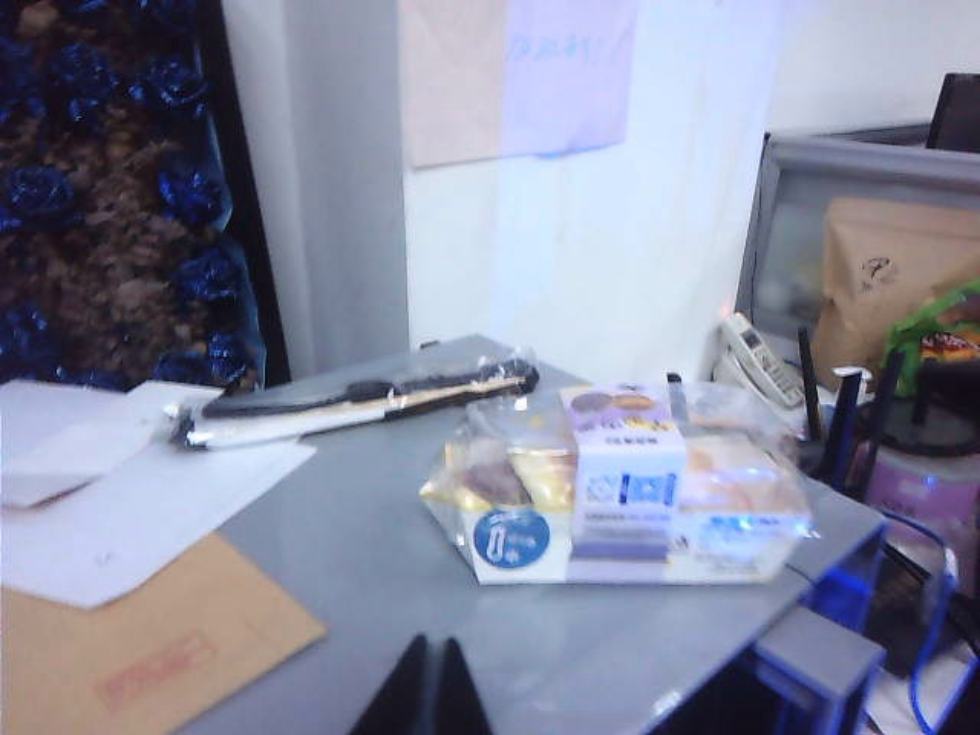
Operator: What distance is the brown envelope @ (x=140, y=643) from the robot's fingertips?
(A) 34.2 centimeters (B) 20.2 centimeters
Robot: (B) 20.2 centimeters
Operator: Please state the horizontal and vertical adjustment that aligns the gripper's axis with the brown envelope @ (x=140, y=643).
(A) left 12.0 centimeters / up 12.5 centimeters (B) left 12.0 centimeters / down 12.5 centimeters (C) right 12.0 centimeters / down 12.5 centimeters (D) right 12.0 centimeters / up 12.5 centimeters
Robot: (B) left 12.0 centimeters / down 12.5 centimeters
